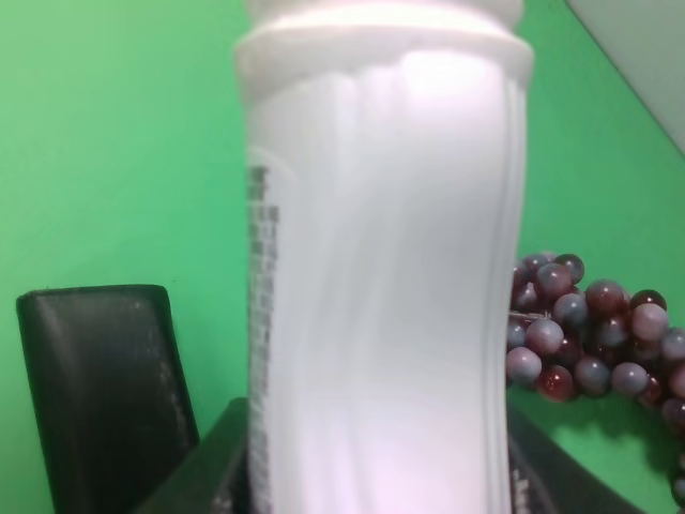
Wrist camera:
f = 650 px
farther from camera (the point at (652, 39) vs the point at (572, 297)): The point at (652, 39)
depth order the point at (48, 393) vs the point at (520, 245) - farther: The point at (520, 245)
viewer distance to the point at (617, 313): 343 mm
3D distance between the point at (572, 297) and the point at (48, 393): 263 mm
farther from lens, the point at (648, 319) or the point at (641, 214): The point at (641, 214)
est. distance the point at (617, 313) to the point at (641, 214): 126 mm
Distance (the point at (652, 39), the point at (648, 319)): 225 mm
